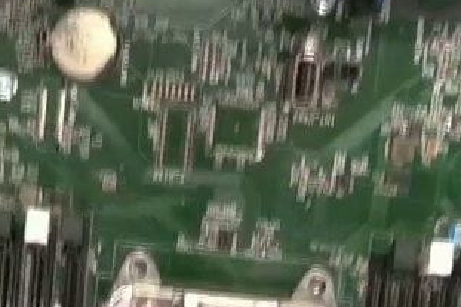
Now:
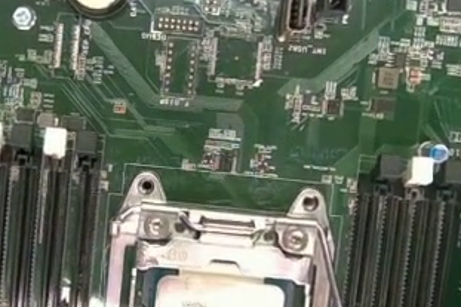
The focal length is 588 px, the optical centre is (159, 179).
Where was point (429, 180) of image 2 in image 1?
[448, 269]
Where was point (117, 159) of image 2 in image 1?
[107, 237]
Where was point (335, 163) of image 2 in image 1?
[345, 241]
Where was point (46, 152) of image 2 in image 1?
[27, 239]
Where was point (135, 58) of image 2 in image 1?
[126, 128]
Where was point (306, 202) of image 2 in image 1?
[312, 285]
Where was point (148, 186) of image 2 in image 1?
[141, 266]
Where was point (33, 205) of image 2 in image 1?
[15, 288]
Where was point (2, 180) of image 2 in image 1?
out of view
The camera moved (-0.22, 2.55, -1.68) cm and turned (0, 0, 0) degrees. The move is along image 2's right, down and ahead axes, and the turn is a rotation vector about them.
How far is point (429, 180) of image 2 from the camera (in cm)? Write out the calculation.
In image 1: (448, 269)
Lens distortion: small
Without the rotation = (448, 269) rotated by (0, 0, 0) degrees = (448, 269)
Parallax in y = 269 − 180 = 89 px
Pixels from centre = 269 − 179 = 90 px
Depth = (focal length × move down − pixels from centre × move ahead) ÷ parallax = (588 × 2.55 − 90 × (-1.68)) ÷ 89 = (1499.4 − (-151.2)) ÷ 89 = 1650.6 ÷ 89 = 18.5 cm
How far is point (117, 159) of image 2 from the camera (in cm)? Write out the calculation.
In image 1: (107, 237)
Lens distortion: small
Without the rotation = (107, 237) rotated by (0, 0, 0) degrees = (107, 237)
Parallax in y = 237 − 159 = 78 px
Pixels from centre = 237 − 179 = 58 px
Depth = (focal length × move down − pixels from centre × move ahead) ÷ parallax = (588 × 2.55 − 58 × (-1.68)) ÷ 78 = (1499.4 − (-97.44)) ÷ 78 = 1596.84 ÷ 78 = 20.5 cm
